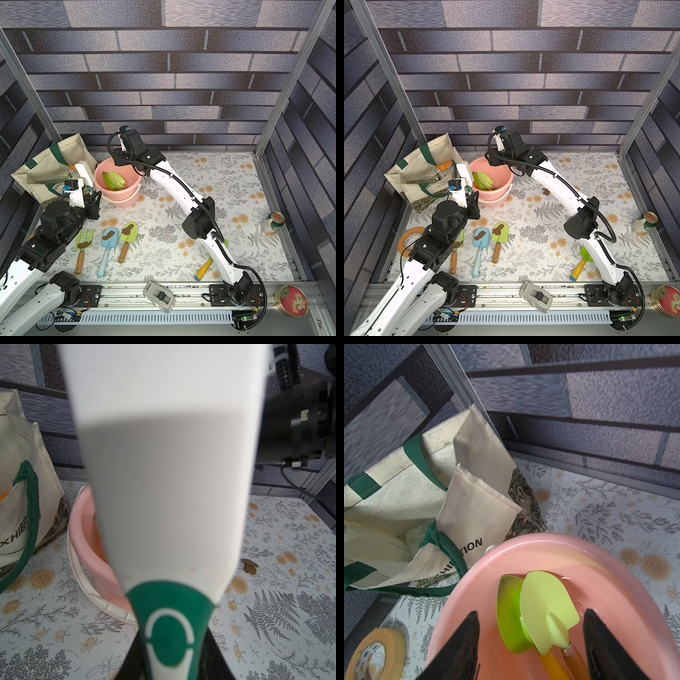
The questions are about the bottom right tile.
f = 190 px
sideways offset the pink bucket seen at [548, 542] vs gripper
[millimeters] 18 millimeters right.
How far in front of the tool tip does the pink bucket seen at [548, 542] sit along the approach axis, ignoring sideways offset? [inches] 3.7 inches.
